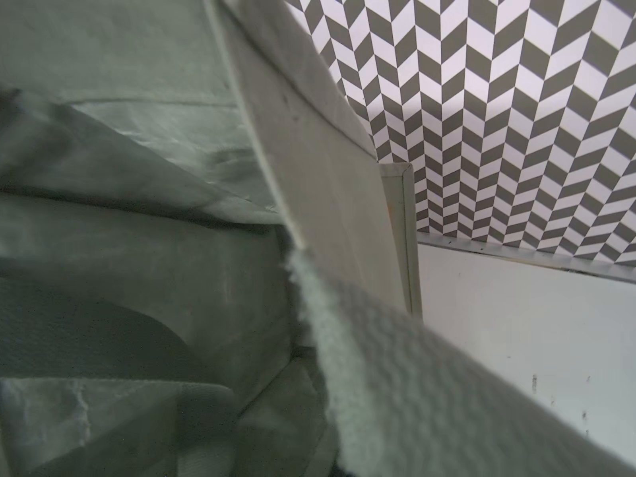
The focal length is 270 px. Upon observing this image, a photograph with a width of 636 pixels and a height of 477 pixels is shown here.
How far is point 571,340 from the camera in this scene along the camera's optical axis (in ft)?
0.998

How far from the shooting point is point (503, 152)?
0.286m

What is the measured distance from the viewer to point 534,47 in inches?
8.12

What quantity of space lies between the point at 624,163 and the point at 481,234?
0.609 feet

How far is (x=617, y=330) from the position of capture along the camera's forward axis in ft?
0.955

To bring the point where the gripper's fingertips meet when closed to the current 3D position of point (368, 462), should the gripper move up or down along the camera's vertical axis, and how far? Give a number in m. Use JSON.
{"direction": "up", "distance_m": 0.019}

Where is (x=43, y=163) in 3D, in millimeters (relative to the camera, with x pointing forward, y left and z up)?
(137, 121, 31)

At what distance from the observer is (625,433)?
0.243m

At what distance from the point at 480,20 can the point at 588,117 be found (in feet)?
0.433

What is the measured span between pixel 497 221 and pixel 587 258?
0.134 metres

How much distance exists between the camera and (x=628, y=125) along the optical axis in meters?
0.209

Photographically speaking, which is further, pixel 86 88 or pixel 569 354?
pixel 569 354

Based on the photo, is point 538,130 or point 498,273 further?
point 498,273

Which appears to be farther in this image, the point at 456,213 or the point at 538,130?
the point at 456,213

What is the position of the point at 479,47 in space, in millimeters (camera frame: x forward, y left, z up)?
(225, -144, 159)

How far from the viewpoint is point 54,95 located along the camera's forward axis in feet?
0.336

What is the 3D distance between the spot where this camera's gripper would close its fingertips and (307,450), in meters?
0.131

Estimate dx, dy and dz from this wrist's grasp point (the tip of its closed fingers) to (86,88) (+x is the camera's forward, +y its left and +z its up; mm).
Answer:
(2, 85, 97)

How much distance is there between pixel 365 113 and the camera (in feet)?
1.117

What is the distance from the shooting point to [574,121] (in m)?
0.229

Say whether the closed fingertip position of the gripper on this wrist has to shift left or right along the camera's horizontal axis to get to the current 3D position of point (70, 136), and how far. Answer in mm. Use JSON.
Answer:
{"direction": "left", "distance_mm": 114}

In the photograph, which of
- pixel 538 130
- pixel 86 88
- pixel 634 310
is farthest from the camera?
pixel 634 310

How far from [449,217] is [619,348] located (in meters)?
0.256

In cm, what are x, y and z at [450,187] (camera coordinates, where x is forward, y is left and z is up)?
(36.2, -19.1, 6.7)

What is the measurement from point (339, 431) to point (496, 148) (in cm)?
33.7

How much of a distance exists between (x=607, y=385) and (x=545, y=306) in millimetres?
99

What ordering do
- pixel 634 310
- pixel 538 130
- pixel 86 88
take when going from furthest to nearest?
pixel 634 310 > pixel 538 130 > pixel 86 88
